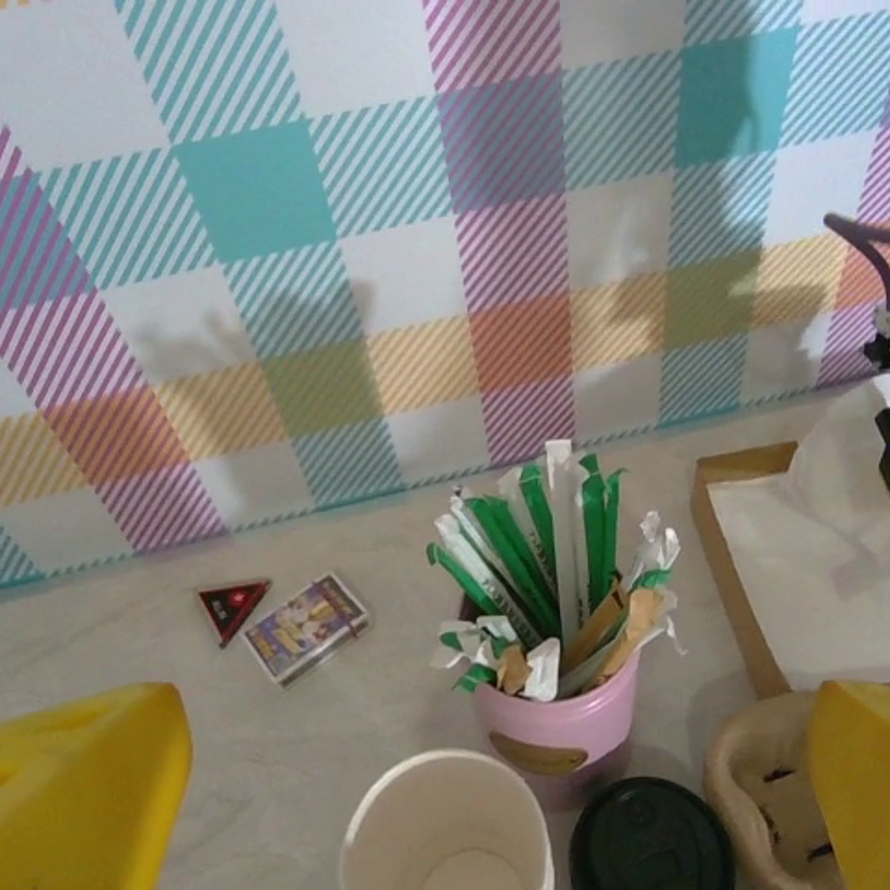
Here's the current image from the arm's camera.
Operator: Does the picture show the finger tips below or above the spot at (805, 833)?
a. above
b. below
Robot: a. above
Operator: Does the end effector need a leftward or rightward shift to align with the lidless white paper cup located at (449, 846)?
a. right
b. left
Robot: b. left
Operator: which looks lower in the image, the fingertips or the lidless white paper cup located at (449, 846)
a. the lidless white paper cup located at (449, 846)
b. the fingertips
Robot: a. the lidless white paper cup located at (449, 846)
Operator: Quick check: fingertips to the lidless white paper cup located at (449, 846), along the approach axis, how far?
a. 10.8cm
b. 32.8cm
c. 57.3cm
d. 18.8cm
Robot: d. 18.8cm
